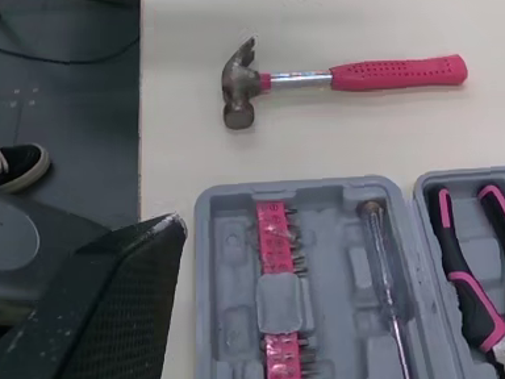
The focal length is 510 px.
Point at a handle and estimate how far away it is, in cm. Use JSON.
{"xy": [449, 71], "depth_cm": 37.3}
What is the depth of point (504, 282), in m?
0.289
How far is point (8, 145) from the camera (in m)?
1.185
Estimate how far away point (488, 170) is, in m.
0.313
